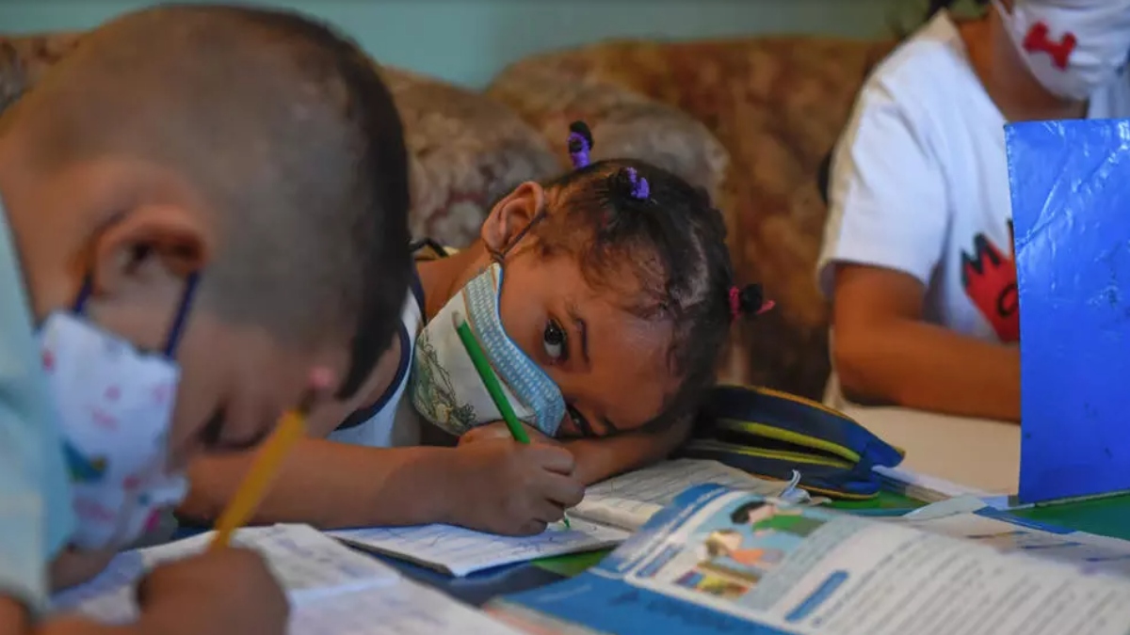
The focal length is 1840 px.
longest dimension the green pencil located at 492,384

roughly 15.4 centimeters

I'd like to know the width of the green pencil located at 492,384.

roughly 0.8 centimeters

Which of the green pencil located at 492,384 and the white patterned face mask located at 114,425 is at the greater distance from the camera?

the green pencil

